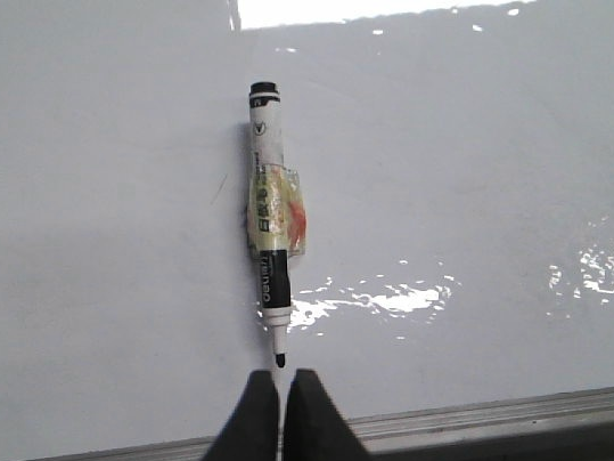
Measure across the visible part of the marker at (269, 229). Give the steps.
Real size ≈ 12.0 cm
Opposite edges: (268, 82), (271, 333)
Size in the image = √((271 - 268)² + (333 - 82)²) = 251 px
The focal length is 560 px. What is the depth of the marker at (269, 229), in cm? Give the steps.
Distance from the camera = focal length × real size / size in the image = 560 × 12.0 / 251 = 26.8 cm
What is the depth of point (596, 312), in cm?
30.6
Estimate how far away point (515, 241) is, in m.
0.30
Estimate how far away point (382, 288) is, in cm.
29.5
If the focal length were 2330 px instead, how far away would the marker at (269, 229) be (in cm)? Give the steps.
Distance from the camera = focal length × real size / size in the image = 2330 × 12.0 / 251 = 111.4 cm
